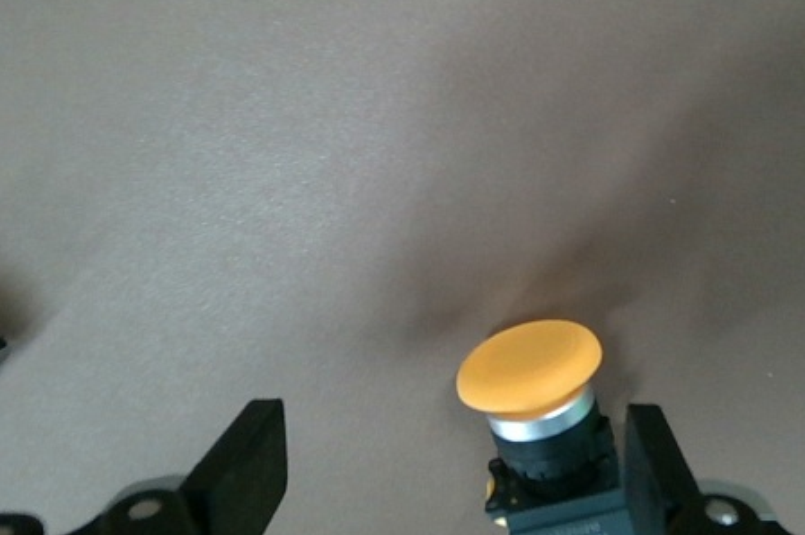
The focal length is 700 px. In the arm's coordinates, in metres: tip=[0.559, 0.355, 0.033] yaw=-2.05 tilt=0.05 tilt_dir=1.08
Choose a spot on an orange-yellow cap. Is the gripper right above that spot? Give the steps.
Orange-yellow cap: pixel (536, 365)
Going straight down, the gripper lands at: (465, 413)
Error right in the image ≈ 0.018 m
Error up in the image ≈ 0.011 m
Image right, in the arm's axes = (cos(yaw), sin(yaw)) = (cos(-2.05), sin(-2.05)) = (-0.461, -0.887)
Image up, in the arm's axes = (-sin(yaw), cos(yaw)) = (0.887, -0.461)
Move = error right × image right + error up × image up = 0.018 × (-0.461, -0.887) + 0.011 × (0.887, -0.461) = (0.001, -0.021) m
New position = tip + move = (0.559, 0.355) + (0.001, -0.021) = (0.560, 0.334) m
Length of the move = √(0.001² + (-0.021)²) = 0.021 m
Lined up (within 0.02 m)? 0.021 ≥ 0.02, so no
